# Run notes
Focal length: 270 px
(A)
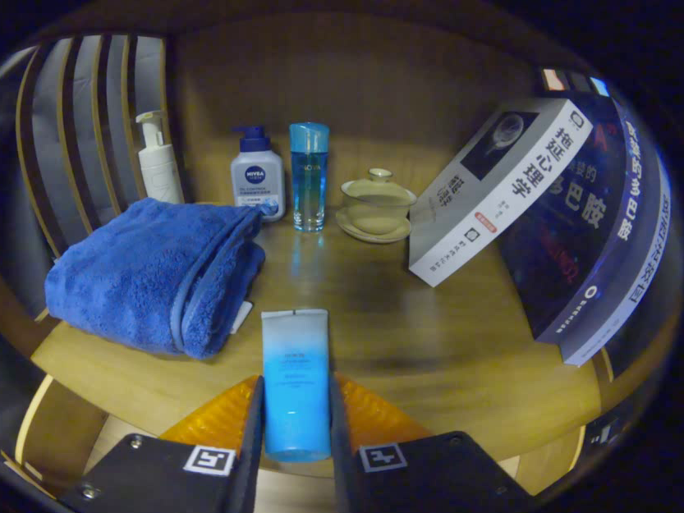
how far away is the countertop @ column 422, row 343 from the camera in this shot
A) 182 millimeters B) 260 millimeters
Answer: A
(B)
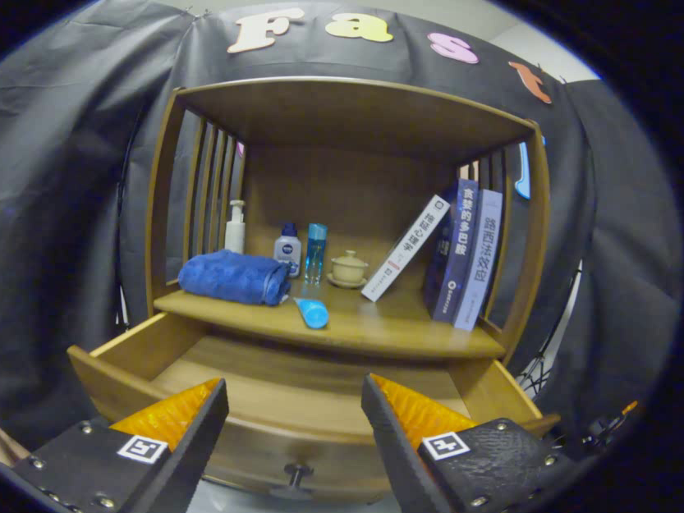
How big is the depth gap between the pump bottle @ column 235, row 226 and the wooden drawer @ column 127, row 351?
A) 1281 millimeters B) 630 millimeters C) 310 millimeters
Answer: C
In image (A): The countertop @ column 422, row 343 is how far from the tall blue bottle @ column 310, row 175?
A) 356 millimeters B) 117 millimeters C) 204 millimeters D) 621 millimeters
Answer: C
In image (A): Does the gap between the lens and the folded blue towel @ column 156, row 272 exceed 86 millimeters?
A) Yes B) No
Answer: A
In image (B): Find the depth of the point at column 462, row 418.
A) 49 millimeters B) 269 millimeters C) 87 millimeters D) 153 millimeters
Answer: C
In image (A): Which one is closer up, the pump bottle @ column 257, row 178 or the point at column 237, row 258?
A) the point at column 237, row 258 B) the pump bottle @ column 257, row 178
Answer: A
